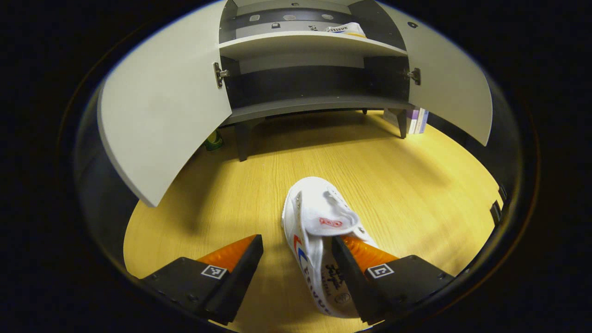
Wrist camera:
- pixel (304, 152) depth: 13.1 inches
- pixel (394, 220) distance from lens: 6.7 inches
- pixel (178, 125) depth estimate: 4.3 inches
- pixel (287, 189) observed depth: 9.8 inches
- pixel (304, 152) → pixel (287, 189) length: 4.8 inches
- pixel (376, 161) distance to camera: 11.1 inches
